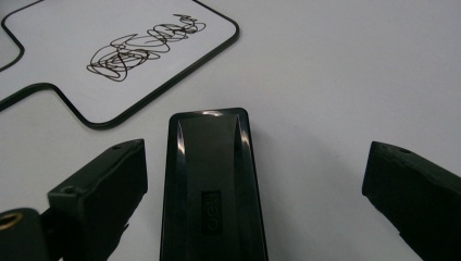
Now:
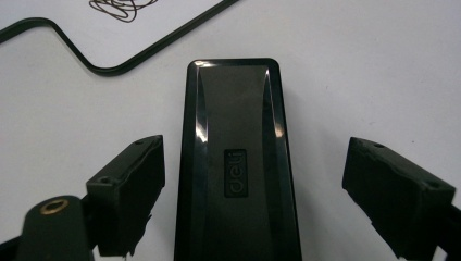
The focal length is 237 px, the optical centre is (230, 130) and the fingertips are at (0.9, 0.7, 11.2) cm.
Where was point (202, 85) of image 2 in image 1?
[182, 135]
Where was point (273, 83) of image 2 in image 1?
[243, 129]
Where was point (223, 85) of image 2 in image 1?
[200, 134]
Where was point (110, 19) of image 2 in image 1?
[104, 79]
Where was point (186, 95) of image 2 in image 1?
[168, 143]
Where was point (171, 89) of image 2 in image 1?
[157, 138]
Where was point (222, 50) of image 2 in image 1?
[202, 101]
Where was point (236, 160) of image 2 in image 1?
[211, 201]
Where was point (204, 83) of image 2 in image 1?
[184, 132]
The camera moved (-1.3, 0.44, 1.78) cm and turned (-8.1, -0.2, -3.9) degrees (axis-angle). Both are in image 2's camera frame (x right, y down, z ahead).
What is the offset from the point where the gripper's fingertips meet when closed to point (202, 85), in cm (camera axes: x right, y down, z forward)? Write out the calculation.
Match in image 1: (182, 135)
Lens distortion: small
Without the rotation = (182, 135) rotated by (8.1, 0.2, 3.9) degrees = (183, 98)
Shift in x = 183 - 202 = -19 px
Pixels from centre = 183 - 230 = -47 px
Depth = (focal length * move right - pixels from centre * move ahead) / shift = (237 * (-1.3) - (-47) * 1.78) / (-19) = (-308.1 - (-83.66)) / (-19) = -224.44 / (-19) = 11.8 cm
Right of the camera = (x - centre x) * depth / focal length = (202 - 230) * 11.8 / 237 = -1.4 cm
Down from the camera = (y - centre y) * depth / focal length = (85 - 130) * 11.8 / 237 = -2.2 cm
Offset = (right, down, depth) - fingertips = (-1.4, -2.2, 11.8) - (0.9, 0.7, 11.2) = (-2.3, -2.9, 0.6) cm
Between the fingers? no
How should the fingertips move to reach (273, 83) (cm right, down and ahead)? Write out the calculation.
Match in image 1: (243, 129)
Lens distortion: small
Without the rotation = (243, 129) rotated by (8.1, 0.2, 3.9) degrees = (245, 96)
Shift in x = 245 - 273 = -28 px
Pixels from centre = 245 - 230 = 15 px
Depth = (focal length * move right - pixels from centre * move ahead) / shift = (237 * (-1.3) - 15 * 1.78) / (-28) = (-308.1 - 26.7) / (-28) = -334.8 / (-28) = 12.0 cm
Right of the camera = (x - centre x) * depth / focal length = (273 - 230) * 12.0 / 237 = 2.2 cm
Down from the camera = (y - centre y) * depth / focal length = (83 - 130) * 12.0 / 237 = -2.4 cm
Offset = (right, down, depth) - fingertips = (2.2, -2.4, 12.0) - (0.9, 0.7, 11.2) = (1.3, -3.1, 0.8) cm
Between the fingers? no
